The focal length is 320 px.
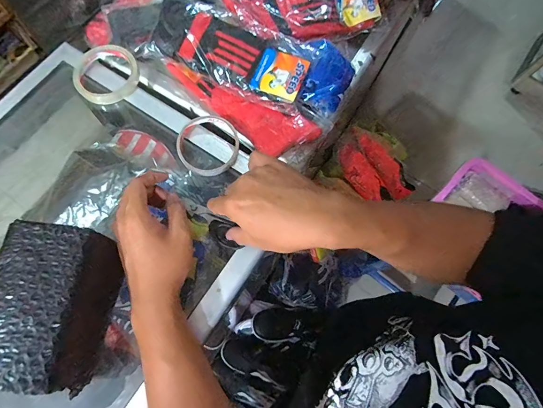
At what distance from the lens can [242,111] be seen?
0.461 m

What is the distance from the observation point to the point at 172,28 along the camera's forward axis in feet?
1.486

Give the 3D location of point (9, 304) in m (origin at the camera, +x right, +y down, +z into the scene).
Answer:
(-0.238, 0.091, 0.283)

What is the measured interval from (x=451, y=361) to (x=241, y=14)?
493 mm

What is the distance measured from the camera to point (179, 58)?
0.461 metres

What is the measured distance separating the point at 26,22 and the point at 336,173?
5.050 feet

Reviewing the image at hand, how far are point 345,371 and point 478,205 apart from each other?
781 millimetres

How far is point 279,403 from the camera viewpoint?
0.978 m

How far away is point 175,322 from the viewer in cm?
32.7

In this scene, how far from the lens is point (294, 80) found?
451 mm

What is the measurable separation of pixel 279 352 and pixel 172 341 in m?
0.774

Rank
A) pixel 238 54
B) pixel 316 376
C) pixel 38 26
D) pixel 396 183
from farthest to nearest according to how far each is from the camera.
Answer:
pixel 38 26 → pixel 396 183 → pixel 316 376 → pixel 238 54

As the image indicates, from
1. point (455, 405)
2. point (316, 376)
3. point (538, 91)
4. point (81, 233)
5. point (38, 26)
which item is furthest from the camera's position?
point (538, 91)

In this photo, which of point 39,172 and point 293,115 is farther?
point 39,172

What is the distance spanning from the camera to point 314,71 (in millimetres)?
463

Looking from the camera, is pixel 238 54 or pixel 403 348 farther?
pixel 238 54

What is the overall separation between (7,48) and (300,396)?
177.4 cm

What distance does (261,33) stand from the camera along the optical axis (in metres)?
0.465

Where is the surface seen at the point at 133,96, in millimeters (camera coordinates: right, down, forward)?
(-203, -158, 462)

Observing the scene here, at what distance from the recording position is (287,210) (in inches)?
12.46

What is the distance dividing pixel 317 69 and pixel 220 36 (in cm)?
14.7

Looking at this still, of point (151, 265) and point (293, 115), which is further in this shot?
point (293, 115)

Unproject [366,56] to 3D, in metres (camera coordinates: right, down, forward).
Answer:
(0.154, -0.242, 0.530)
